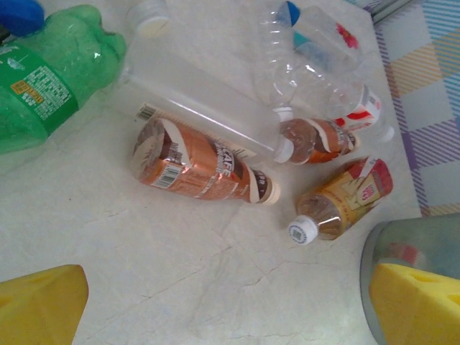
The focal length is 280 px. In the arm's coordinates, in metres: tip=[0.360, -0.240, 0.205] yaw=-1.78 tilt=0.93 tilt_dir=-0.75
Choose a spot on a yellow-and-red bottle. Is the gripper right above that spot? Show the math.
Yellow-and-red bottle: at (345, 201)
Where the gripper would land: (103, 270)
Error right in the picture: about 0.245 m
Error up in the picture: about 0.073 m
Picture right, in the arm's axes = (cos(yaw), sin(yaw)) = (cos(-1.78), sin(-1.78)) = (-0.208, -0.978)
Picture up, in the arm's axes = (-sin(yaw), cos(yaw)) = (0.978, -0.208)
Move = error right * picture right + error up * picture up = 0.245 * (-0.208, -0.978) + 0.073 * (0.978, -0.208) = (0.020, -0.255) m
Goal = tip + move = (0.360, -0.240) + (0.020, -0.255) = (0.380, -0.495) m
Length of the move = sqrt(0.020^2 + (-0.255)^2) = 0.256 m
Lined up (within 0.02 m)? 0.256 >= 0.02, so no
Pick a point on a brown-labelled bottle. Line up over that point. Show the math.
Brown-labelled bottle: at (194, 169)
Where the gripper would land: (103, 270)
Error right in the picture: about 0.049 m
Error up in the picture: about 0.079 m
Picture right, in the arm's axes = (cos(yaw), sin(yaw)) = (cos(-1.78), sin(-1.78)) = (-0.208, -0.978)
Picture up, in the arm's axes = (-sin(yaw), cos(yaw)) = (0.978, -0.208)
Move = error right * picture right + error up * picture up = 0.049 * (-0.208, -0.978) + 0.079 * (0.978, -0.208) = (0.067, -0.064) m
Goal = tip + move = (0.360, -0.240) + (0.067, -0.064) = (0.427, -0.304) m
Length of the move = sqrt(0.067^2 + (-0.064)^2) = 0.093 m
Already lined up (within 0.02 m)? 0.093 >= 0.02, so no
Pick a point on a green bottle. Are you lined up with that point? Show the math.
Green bottle: at (50, 79)
Where the gripper would land: (103, 270)
Error right in the picture: about -0.061 m
Error up in the picture: about 0.124 m
Picture right, in the arm's axes = (cos(yaw), sin(yaw)) = (cos(-1.78), sin(-1.78)) = (-0.208, -0.978)
Picture up, in the arm's axes = (-sin(yaw), cos(yaw)) = (0.978, -0.208)
Move = error right * picture right + error up * picture up = -0.061 * (-0.208, -0.978) + 0.124 * (0.978, -0.208) = (0.134, 0.034) m
Goal = tip + move = (0.360, -0.240) + (0.134, 0.034) = (0.494, -0.206) m
Length of the move = sqrt(0.134^2 + 0.034^2) = 0.138 m
Lined up (within 0.02 m)? 0.138 >= 0.02, so no
